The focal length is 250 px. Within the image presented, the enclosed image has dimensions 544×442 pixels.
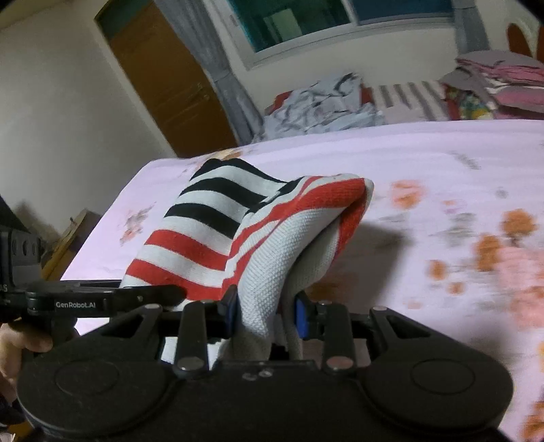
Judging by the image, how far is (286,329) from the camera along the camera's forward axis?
0.116 meters

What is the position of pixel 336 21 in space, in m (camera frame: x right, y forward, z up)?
(0.479, 1.249, 1.450)

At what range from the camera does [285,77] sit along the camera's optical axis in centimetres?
163.9

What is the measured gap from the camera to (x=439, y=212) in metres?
0.266

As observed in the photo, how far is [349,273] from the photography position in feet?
0.895

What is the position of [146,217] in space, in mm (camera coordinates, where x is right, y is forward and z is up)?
(-305, 584, 36)

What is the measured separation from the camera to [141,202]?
0.653 metres

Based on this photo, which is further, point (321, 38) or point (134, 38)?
point (134, 38)

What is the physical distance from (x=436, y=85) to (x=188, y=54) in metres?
1.893

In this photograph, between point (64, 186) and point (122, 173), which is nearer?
point (64, 186)

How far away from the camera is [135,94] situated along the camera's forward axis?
6.867 ft

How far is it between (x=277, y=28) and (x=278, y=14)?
11.9cm

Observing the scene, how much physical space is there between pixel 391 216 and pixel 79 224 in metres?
1.977

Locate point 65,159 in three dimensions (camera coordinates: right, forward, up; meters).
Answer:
(-1.746, 1.599, 0.622)

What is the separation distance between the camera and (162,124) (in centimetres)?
231.1

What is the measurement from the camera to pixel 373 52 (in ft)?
4.217

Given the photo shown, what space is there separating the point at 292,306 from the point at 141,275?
0.488 ft

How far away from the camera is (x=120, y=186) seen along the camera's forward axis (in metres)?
2.119

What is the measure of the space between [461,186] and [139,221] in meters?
0.673

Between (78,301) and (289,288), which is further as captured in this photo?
(78,301)

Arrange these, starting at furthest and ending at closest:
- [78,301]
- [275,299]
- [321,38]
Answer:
[321,38], [78,301], [275,299]

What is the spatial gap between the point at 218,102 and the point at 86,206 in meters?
1.481

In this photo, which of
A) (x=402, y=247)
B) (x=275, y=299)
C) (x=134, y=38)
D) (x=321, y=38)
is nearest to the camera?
(x=275, y=299)
